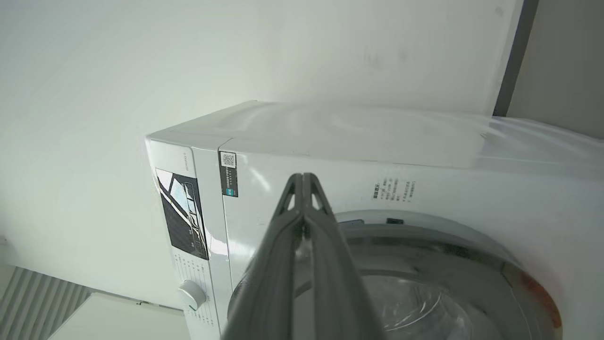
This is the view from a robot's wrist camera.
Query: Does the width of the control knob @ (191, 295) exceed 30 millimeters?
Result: yes
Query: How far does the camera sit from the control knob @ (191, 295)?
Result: Approximately 424 millimeters.
